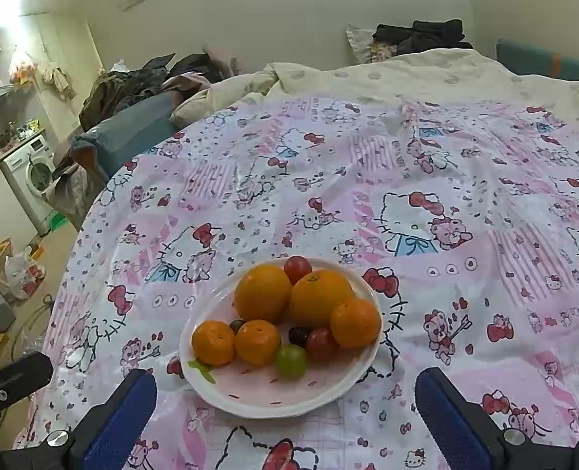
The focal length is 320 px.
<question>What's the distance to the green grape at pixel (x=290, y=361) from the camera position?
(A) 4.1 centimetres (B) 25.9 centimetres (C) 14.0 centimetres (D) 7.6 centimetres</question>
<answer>(B) 25.9 centimetres</answer>
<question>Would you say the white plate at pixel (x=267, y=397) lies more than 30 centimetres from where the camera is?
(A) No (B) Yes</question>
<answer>(A) No</answer>
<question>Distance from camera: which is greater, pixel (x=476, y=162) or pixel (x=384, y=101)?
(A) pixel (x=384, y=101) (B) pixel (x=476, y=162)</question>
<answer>(A) pixel (x=384, y=101)</answer>
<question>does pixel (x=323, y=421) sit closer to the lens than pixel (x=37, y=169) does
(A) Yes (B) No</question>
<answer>(A) Yes</answer>
